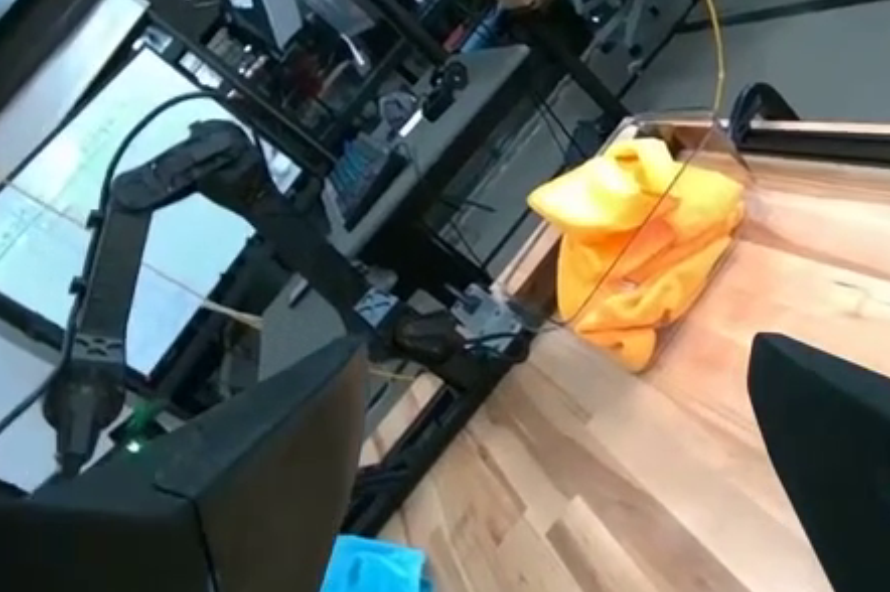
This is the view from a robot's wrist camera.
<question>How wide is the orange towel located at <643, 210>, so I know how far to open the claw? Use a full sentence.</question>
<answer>The real width of the orange towel located at <643, 210> is roughly 0.168 metres.</answer>
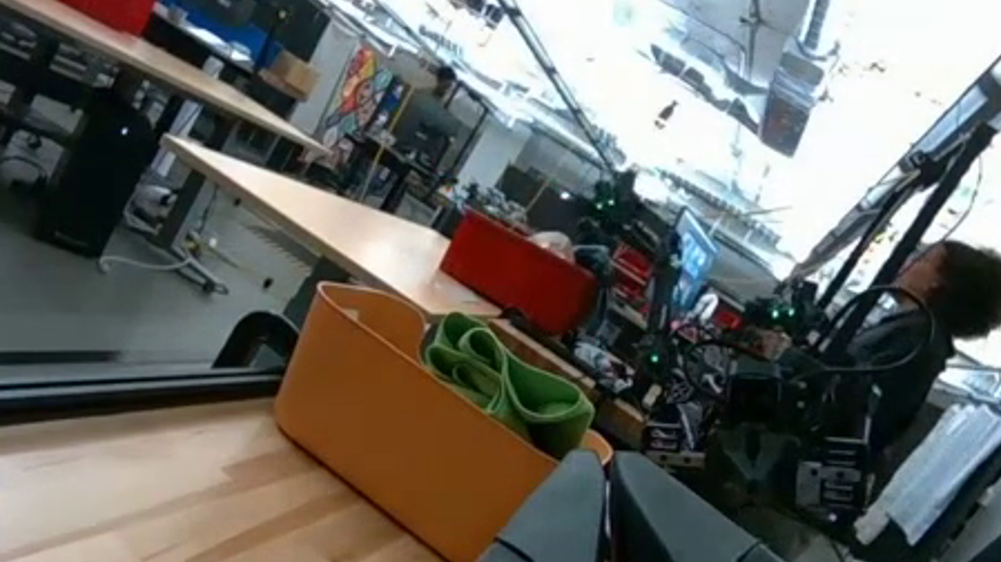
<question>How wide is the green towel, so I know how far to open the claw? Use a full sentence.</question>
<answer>The real width of the green towel is roughly 0.045 metres.</answer>
